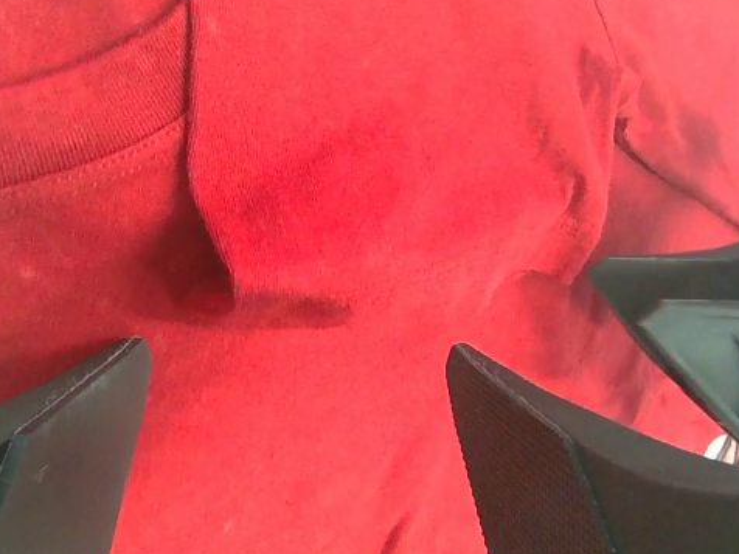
**Question:** How far away from the fingertips is the red cloth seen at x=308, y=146? Roughly is fine.
**Answer:** 2 in, roughly.

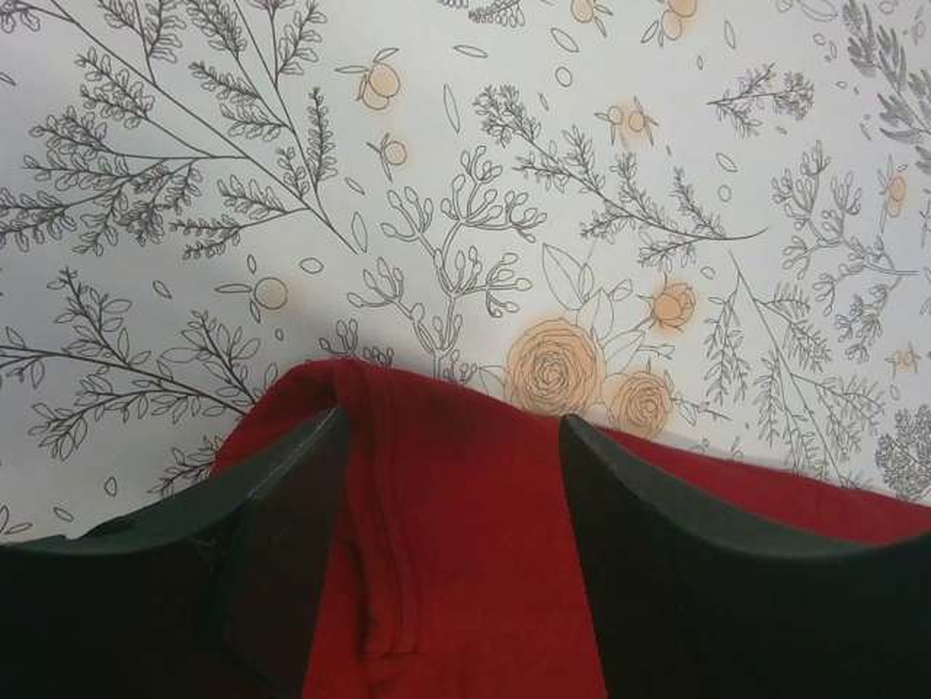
**Question:** How far away from the fingertips is the red cloth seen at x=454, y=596? Roughly is fine.
**Answer:** 3 in, roughly.

